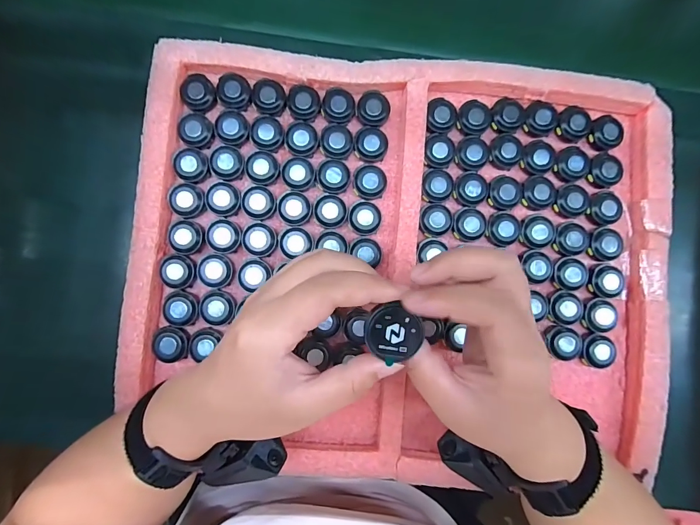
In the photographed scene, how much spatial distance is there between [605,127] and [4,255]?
59.8cm

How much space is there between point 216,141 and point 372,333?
236 mm

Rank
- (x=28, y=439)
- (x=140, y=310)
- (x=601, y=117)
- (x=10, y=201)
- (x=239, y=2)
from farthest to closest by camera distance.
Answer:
(x=239, y=2) → (x=28, y=439) → (x=10, y=201) → (x=601, y=117) → (x=140, y=310)

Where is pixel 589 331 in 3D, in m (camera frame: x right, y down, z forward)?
(0.211, 0.061, 0.309)

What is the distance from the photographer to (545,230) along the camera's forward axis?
0.308 metres

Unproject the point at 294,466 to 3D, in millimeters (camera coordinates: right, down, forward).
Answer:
(-46, 169, 290)

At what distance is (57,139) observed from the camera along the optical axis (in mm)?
398

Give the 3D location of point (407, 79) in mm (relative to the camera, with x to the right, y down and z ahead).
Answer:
(51, -160, 307)

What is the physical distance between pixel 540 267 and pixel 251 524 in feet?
0.998

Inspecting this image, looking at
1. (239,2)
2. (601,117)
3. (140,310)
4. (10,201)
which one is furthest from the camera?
(239,2)

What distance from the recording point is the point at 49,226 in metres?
0.399

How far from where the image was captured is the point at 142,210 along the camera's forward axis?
0.292m

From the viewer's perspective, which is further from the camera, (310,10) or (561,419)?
(310,10)

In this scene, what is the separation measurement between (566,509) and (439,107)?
0.311 m

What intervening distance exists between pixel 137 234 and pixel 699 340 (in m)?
0.537

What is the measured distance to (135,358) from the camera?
289mm

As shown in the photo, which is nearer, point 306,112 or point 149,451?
point 149,451

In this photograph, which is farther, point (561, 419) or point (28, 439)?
point (28, 439)

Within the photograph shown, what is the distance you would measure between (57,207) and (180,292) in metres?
0.240

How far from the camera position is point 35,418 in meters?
0.413

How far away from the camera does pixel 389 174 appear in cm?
31.9

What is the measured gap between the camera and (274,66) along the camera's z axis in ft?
0.989

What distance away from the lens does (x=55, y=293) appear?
41.4 cm
